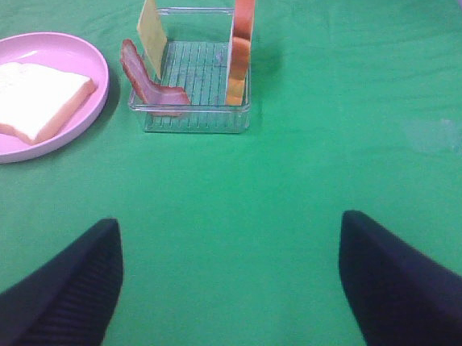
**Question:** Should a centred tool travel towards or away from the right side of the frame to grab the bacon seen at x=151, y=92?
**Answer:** Away from

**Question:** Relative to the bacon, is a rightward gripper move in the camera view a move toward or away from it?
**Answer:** Away from

